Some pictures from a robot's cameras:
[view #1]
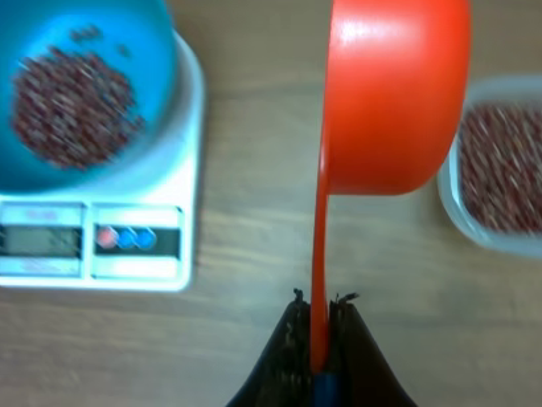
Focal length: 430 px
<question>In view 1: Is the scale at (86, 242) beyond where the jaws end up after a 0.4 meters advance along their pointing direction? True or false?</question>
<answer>False.</answer>
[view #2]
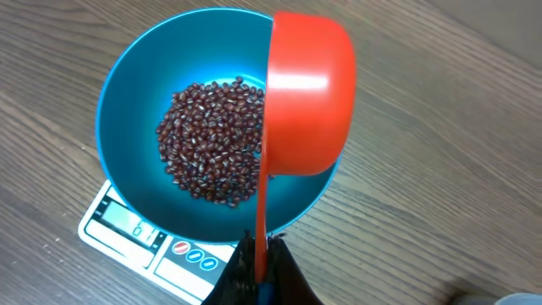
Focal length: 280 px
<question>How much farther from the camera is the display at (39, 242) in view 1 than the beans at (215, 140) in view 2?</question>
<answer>0.091 meters.</answer>
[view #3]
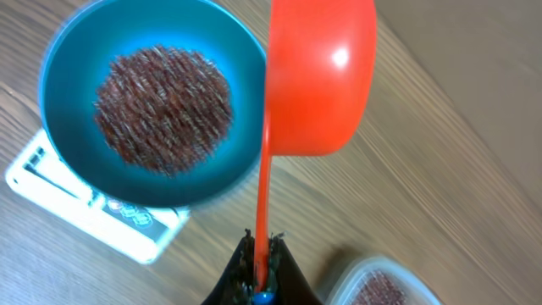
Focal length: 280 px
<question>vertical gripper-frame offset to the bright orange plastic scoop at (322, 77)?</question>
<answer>Up by 0.056 meters.</answer>
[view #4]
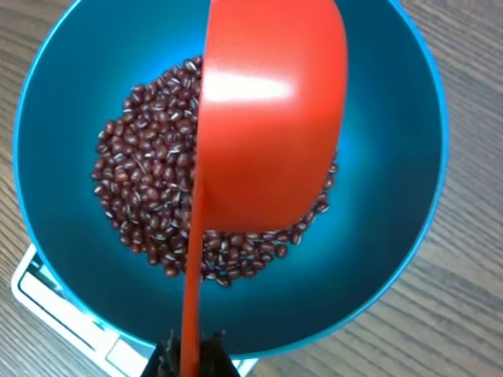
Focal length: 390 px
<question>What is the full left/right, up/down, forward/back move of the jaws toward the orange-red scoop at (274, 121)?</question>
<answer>Right by 0.018 meters, up by 0.053 meters, forward by 0.021 meters.</answer>
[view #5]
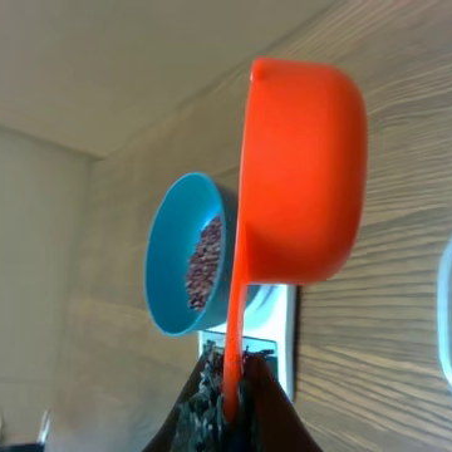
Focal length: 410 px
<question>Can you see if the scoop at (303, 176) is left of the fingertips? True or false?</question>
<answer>False.</answer>
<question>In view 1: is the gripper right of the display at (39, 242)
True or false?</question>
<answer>True.</answer>
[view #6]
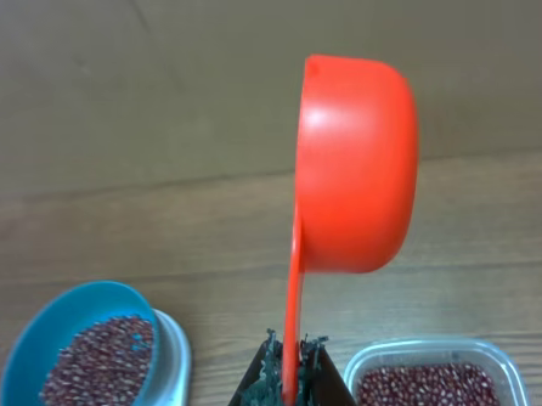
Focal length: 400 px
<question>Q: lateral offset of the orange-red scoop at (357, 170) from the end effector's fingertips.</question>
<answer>Right by 0.013 meters.</answer>
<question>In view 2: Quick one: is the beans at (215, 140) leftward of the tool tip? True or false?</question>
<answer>True.</answer>
